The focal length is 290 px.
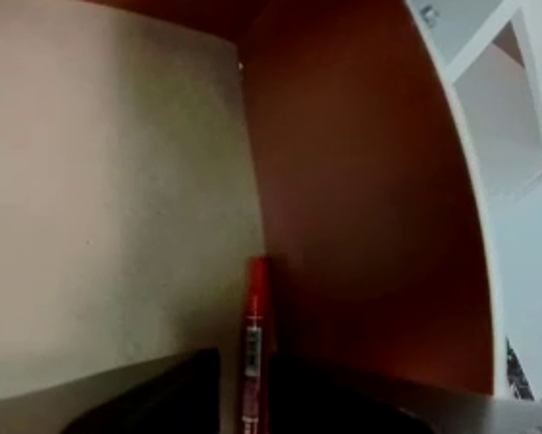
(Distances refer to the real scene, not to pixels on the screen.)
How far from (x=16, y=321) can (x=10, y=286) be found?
0.01 m

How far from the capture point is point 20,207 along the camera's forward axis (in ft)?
0.27

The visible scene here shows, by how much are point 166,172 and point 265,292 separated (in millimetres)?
75

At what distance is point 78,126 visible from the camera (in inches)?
3.93

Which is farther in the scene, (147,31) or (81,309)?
(147,31)

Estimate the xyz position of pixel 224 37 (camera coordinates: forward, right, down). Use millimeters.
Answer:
(156, -26, -107)

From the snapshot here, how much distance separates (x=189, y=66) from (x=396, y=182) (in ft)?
0.38

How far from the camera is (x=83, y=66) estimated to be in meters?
0.10

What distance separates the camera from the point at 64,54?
9.9 cm

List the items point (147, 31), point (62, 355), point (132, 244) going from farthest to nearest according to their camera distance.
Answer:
point (147, 31)
point (132, 244)
point (62, 355)

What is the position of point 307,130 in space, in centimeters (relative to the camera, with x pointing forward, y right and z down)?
(12.5, 1.6, -3.8)

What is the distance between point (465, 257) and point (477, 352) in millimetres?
30

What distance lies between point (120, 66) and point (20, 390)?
0.14 metres

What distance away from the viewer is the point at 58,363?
0.08 metres

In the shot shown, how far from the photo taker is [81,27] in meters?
0.10

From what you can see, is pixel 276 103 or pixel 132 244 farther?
pixel 276 103

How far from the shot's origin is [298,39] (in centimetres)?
12.6

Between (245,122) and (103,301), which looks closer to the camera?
(103,301)

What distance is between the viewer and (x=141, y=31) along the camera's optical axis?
0.12 m

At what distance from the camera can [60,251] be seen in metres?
0.09

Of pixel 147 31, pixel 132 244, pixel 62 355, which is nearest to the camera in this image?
pixel 62 355

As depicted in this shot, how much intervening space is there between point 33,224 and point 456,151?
14.3cm

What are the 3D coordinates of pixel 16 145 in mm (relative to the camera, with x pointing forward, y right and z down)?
(83, -94, -27)
